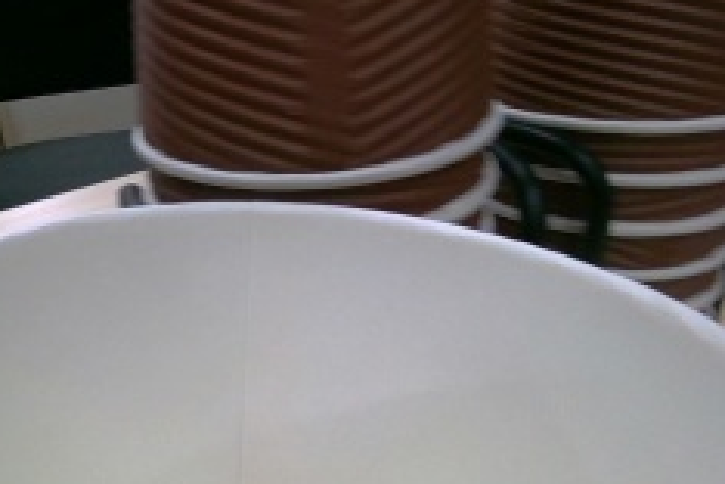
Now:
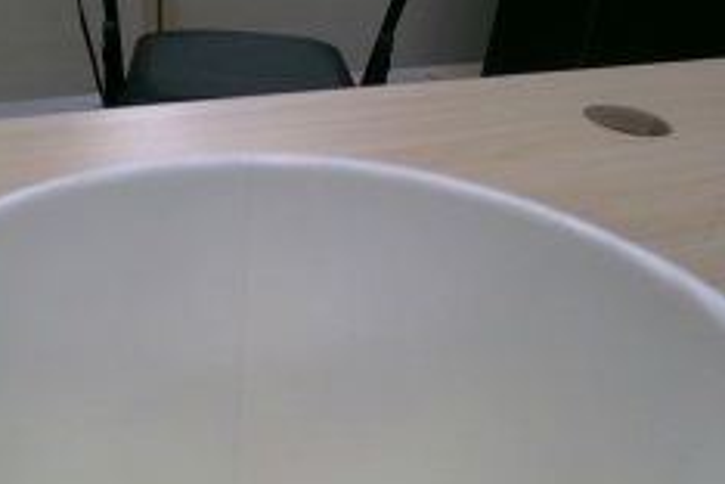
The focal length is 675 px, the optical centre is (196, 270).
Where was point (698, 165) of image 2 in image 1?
hidden
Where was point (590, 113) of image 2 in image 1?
hidden
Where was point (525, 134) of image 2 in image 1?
hidden
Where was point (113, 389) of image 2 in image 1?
out of view
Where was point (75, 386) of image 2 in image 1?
out of view
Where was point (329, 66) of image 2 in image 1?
hidden
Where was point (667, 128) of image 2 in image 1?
hidden
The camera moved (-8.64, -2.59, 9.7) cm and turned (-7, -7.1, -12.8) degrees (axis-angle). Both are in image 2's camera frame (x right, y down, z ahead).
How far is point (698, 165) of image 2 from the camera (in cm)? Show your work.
Same point in image 1: hidden, so can't triangulate
Estimated depth ≈ 36.2 cm
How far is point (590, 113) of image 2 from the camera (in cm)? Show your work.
Same point in image 1: hidden, so can't triangulate
Estimated depth ≈ 42.2 cm
